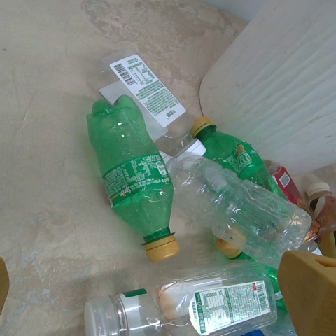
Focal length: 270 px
### Estimate the actual length of the green bottle near (x=127, y=168). Use metres. No need to be exact. Digits only.
0.15

### is the green bottle near (x=127, y=168) thinner than 0.041m across
nope

### Estimate the distance between the camera and the green bottle near (x=127, y=168). Use metres. No need to be exact. Digits only.
0.24

